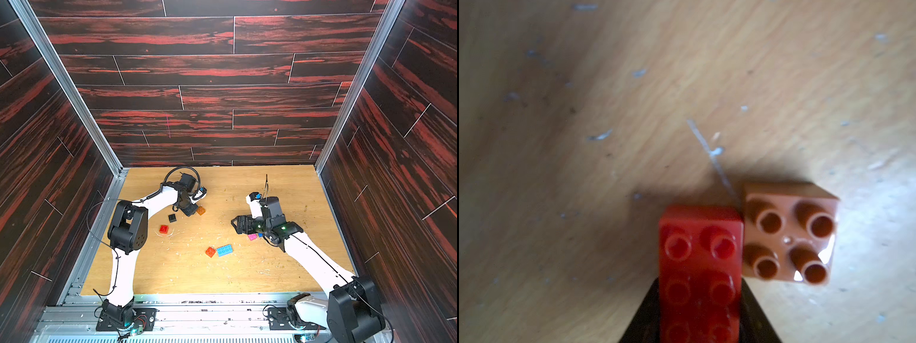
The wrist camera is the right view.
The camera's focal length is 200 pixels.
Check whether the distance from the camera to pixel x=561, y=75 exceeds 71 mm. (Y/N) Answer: Y.
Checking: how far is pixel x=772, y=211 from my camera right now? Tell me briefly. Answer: 73 mm or so.
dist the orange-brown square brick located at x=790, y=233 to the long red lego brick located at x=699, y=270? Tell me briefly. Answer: Best guess: 37 mm.
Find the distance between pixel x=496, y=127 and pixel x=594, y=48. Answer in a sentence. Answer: My estimate is 63 mm.
